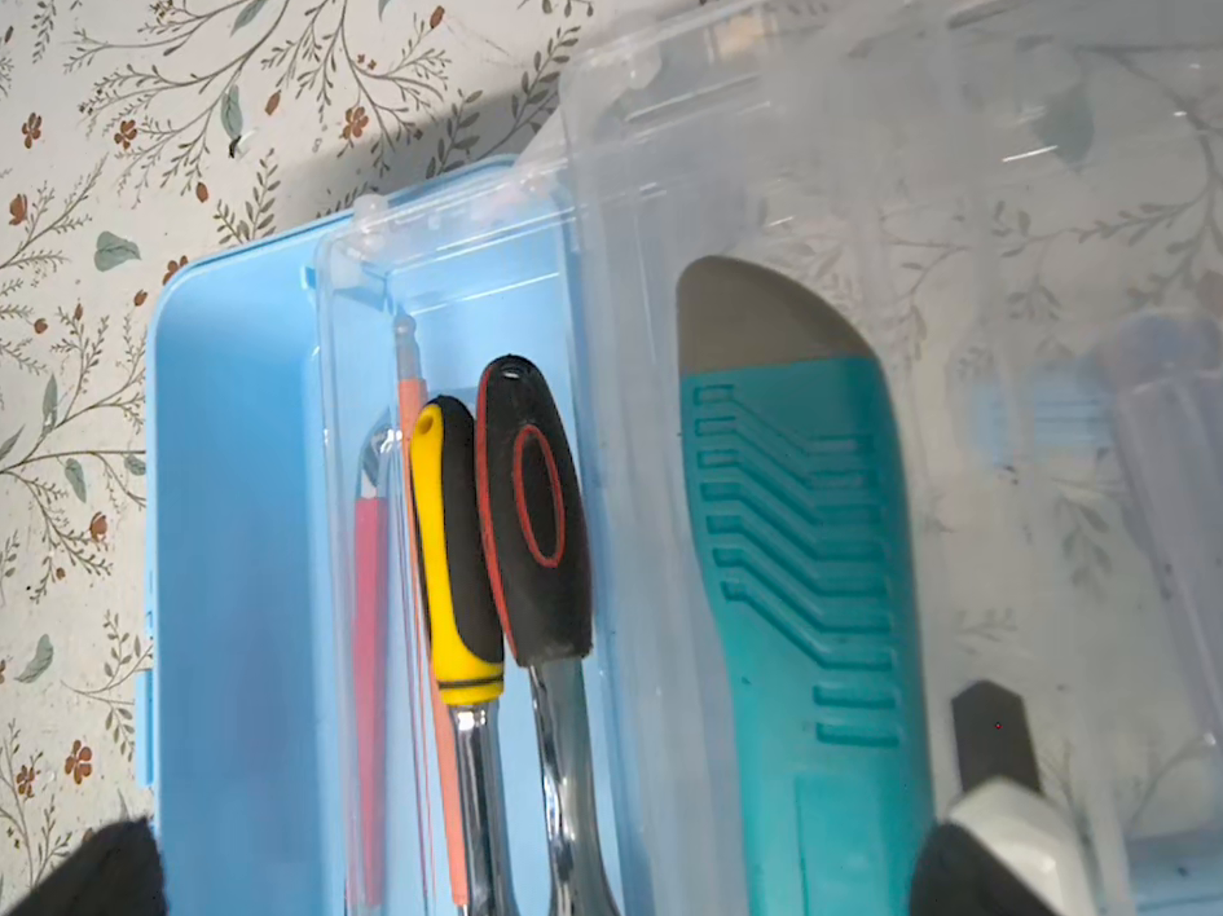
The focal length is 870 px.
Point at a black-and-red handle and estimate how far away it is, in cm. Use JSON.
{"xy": [531, 507], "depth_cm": 19.1}
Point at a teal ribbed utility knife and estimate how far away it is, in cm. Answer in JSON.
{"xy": [790, 426], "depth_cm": 13.8}
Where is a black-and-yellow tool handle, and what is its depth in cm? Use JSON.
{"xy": [462, 620], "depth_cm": 19.7}
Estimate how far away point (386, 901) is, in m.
0.295
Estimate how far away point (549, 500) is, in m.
0.193
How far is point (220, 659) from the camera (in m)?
0.282
